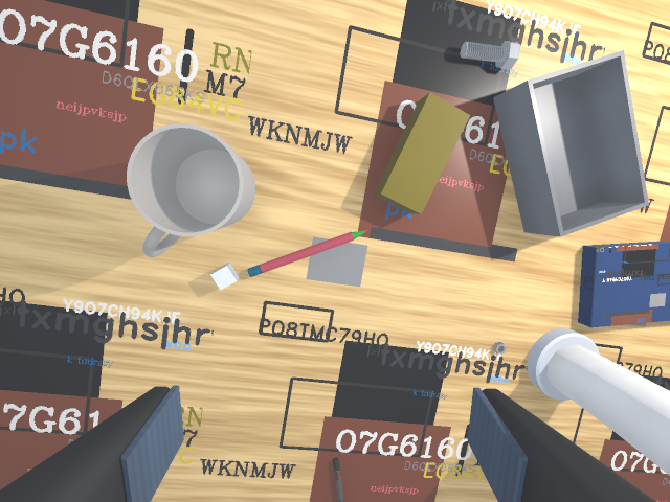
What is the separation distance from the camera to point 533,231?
0.416 m

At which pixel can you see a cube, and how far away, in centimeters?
[224, 276], 37.4 centimeters

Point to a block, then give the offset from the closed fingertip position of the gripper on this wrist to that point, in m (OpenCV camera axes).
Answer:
(421, 154), offset (0.092, -0.147, 0.267)

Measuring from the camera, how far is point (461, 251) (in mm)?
426

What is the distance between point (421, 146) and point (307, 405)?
0.324 meters

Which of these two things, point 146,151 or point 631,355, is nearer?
point 146,151

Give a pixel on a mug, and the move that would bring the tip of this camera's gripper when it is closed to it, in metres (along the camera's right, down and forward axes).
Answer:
(186,184), offset (-0.153, -0.116, 0.270)

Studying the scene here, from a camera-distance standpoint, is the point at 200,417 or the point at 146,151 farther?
the point at 200,417

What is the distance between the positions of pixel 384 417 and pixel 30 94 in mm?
517

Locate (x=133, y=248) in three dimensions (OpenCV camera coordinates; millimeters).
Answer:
(-214, -3, 376)

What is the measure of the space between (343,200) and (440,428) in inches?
12.44

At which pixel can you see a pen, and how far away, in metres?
[304, 253], 0.391 metres

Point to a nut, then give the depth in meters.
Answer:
[501,348], 0.448 meters

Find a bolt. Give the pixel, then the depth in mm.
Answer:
[492,53], 381 mm

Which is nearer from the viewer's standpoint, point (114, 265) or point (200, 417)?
point (114, 265)

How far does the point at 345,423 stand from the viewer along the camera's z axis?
1.432 feet

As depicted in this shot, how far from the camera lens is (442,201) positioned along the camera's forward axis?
0.415 metres

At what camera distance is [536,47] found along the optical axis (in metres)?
0.405

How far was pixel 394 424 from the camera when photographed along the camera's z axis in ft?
1.461

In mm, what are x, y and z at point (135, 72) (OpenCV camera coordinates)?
(-199, -178, 354)

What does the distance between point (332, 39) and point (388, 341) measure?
0.345 meters

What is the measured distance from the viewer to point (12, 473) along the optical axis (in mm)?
391

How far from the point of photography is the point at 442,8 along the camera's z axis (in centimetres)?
38.6
